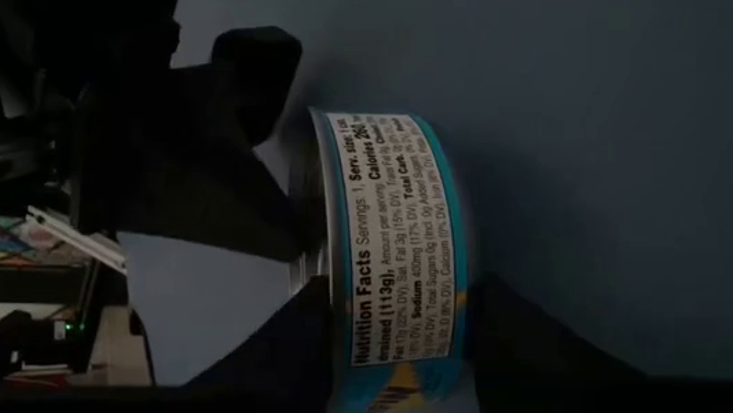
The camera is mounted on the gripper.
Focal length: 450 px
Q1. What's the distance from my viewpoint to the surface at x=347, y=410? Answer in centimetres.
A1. 10 centimetres

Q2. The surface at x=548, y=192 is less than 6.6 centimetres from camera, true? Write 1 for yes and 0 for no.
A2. 0

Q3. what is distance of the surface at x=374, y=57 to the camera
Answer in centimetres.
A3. 18 centimetres

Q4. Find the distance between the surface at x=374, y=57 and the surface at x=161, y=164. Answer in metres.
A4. 0.09 metres

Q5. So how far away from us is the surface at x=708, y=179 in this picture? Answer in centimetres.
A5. 9 centimetres

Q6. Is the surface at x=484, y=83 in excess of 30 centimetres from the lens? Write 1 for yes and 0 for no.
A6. 0

